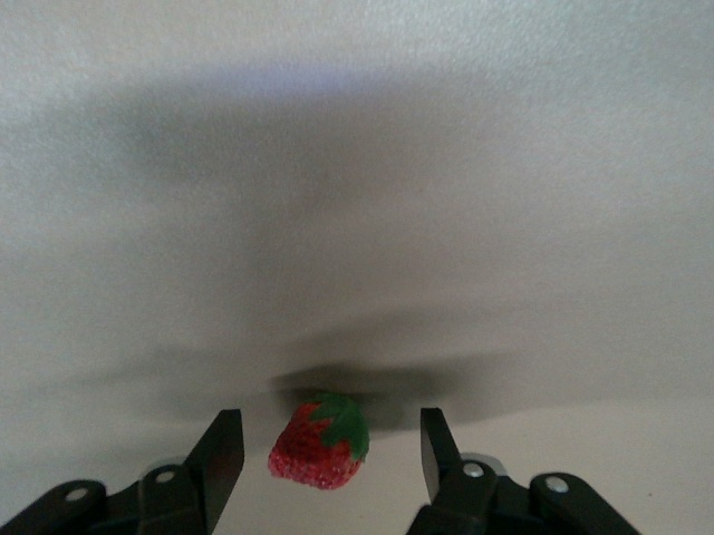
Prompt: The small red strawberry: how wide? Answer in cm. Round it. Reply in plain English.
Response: 3 cm or so.

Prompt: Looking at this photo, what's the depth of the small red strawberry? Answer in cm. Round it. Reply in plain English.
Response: Approximately 15 cm.

